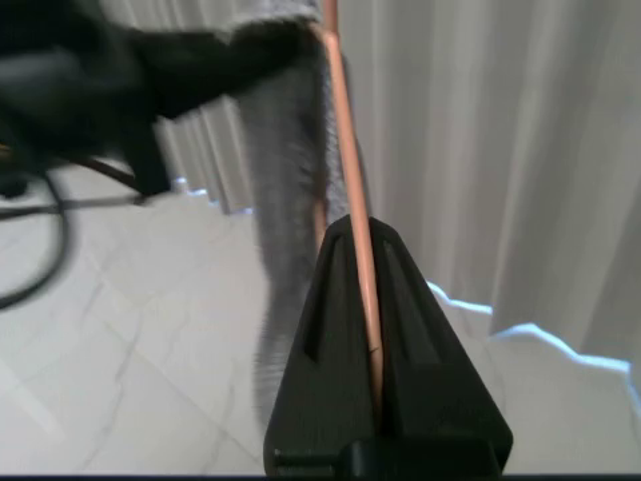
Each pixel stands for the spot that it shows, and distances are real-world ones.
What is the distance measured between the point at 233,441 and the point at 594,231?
1.09m

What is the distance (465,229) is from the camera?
1.32 m

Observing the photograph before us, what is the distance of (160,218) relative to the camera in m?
2.15

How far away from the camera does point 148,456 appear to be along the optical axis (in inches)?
45.77

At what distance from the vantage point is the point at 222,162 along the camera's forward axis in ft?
6.54

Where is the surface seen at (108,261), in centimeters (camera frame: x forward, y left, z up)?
(190.1, 93.7, -9.1)

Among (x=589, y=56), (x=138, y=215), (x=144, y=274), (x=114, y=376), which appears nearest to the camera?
(x=589, y=56)

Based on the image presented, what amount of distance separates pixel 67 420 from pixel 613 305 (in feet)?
5.19

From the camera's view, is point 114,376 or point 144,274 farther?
point 144,274

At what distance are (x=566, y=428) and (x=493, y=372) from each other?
0.23 metres

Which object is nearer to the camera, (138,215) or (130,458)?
(130,458)

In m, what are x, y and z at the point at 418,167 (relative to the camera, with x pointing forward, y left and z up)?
(1.317, -0.299, 0.223)

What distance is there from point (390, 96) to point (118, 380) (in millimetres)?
1214

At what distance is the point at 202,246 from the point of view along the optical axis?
75.93 inches

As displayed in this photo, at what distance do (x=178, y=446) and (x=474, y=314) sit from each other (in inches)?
39.51

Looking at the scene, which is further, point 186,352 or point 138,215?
point 138,215

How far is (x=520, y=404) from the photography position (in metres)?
1.18

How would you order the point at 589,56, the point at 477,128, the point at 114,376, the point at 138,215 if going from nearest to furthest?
the point at 589,56 < the point at 477,128 < the point at 114,376 < the point at 138,215

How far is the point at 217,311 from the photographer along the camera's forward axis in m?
1.59

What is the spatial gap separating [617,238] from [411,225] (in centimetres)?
58.8

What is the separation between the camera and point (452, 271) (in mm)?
1450

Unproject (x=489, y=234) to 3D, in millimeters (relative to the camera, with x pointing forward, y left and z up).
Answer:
(1275, -501, 18)

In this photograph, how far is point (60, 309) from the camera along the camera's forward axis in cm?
166.2
